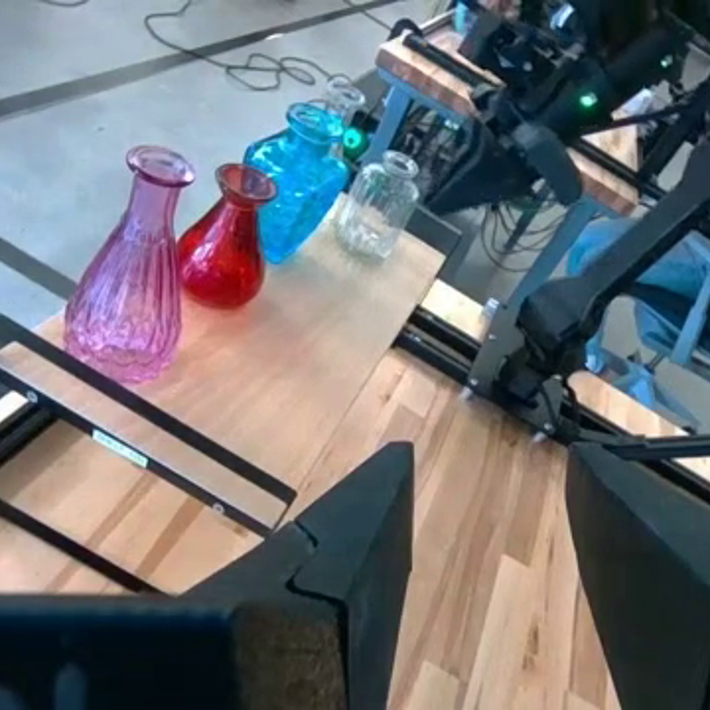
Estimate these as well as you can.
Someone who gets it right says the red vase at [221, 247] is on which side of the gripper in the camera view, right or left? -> left
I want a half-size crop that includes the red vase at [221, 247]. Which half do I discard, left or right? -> right
